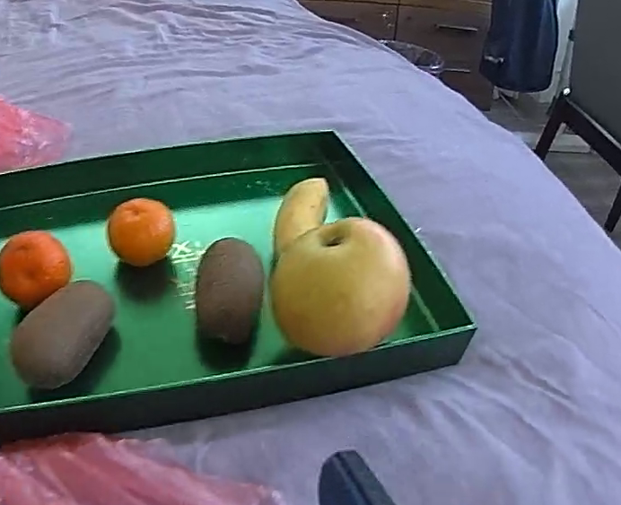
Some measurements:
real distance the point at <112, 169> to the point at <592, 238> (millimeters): 406
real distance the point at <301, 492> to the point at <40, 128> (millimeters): 368
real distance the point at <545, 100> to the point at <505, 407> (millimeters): 1839
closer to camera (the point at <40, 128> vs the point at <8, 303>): point at <8, 303>
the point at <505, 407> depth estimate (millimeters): 287
